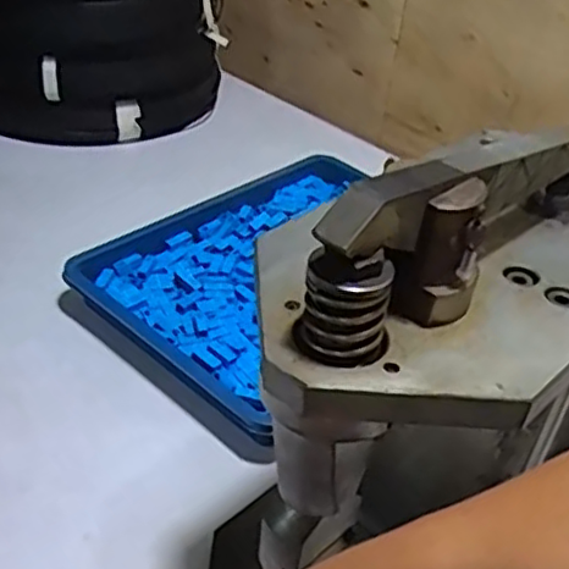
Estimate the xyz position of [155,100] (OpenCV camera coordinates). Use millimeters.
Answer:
(-137, -193, 849)

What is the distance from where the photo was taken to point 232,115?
3.125 ft

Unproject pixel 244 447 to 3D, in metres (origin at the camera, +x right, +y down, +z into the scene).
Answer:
(-0.027, 0.110, 0.505)

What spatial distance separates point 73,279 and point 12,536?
22.1cm

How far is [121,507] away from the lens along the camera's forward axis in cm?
47.2

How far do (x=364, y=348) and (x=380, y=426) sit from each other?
0.029 m

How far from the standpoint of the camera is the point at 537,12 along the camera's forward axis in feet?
2.694

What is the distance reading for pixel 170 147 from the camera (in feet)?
2.912

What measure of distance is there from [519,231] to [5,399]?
36.5 centimetres

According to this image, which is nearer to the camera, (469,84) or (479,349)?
(479,349)

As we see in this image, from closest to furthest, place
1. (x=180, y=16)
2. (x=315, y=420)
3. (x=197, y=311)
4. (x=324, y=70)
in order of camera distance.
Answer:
(x=315, y=420) → (x=197, y=311) → (x=180, y=16) → (x=324, y=70)

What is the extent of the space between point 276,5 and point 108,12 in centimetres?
35.0

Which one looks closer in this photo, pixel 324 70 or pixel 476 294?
pixel 476 294

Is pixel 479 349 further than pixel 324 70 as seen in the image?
No

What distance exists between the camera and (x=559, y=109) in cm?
86.0

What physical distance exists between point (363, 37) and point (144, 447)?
0.657 metres

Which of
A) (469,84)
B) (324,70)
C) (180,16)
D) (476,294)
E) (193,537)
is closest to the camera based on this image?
(476,294)

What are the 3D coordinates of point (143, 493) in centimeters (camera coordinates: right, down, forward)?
(-9.1, 13.5, 48.3)

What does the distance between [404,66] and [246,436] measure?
2.051ft

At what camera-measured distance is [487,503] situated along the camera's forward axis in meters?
0.205

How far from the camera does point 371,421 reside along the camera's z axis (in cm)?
27.1

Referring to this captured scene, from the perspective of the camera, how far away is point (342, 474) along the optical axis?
0.298 meters

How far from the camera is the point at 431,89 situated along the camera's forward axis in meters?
0.970
